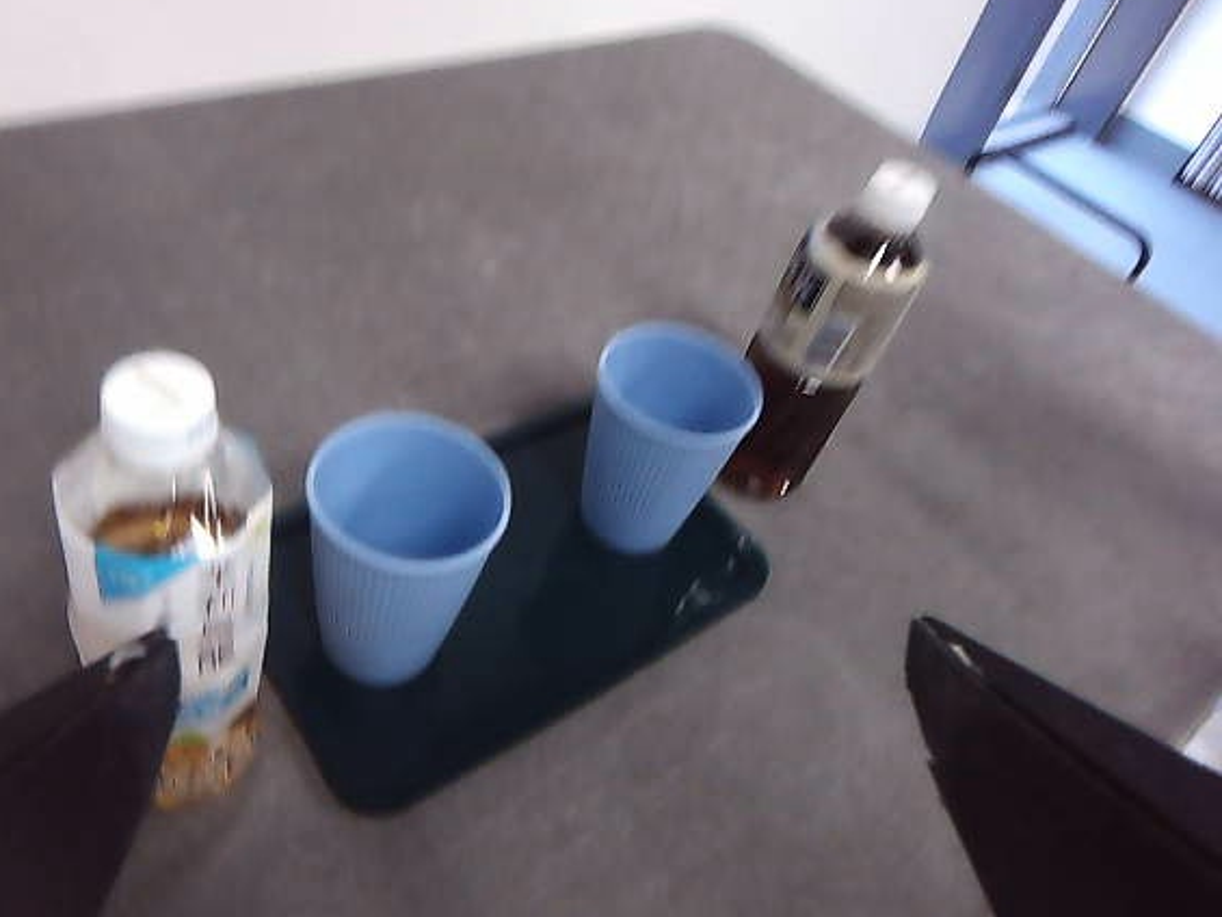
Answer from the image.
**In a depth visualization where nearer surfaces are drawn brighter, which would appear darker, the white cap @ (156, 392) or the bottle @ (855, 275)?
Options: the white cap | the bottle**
the bottle

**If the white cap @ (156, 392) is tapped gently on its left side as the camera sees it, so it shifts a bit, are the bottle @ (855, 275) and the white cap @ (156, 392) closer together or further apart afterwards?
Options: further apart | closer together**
closer together

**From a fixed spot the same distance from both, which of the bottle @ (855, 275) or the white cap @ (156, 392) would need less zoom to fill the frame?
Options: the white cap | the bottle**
the bottle

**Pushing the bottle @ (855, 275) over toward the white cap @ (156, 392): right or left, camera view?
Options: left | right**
left

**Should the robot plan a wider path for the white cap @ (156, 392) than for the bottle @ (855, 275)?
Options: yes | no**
no

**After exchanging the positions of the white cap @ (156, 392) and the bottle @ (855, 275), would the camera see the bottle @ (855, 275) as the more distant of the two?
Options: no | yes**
no

